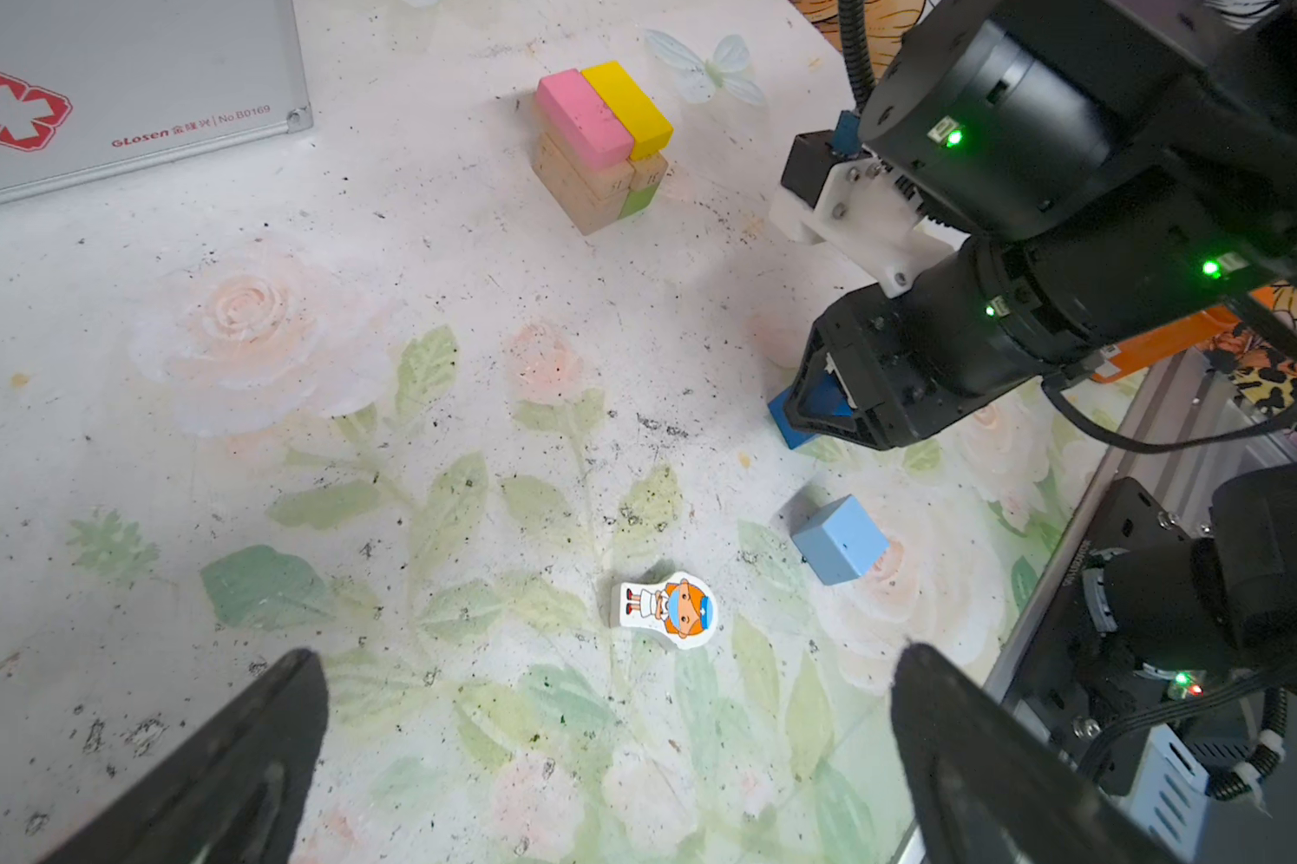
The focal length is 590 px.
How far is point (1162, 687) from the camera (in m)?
0.347
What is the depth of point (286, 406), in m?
0.279
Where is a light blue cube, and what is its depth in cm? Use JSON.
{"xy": [839, 541], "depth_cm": 30.3}
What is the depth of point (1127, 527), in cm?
40.2
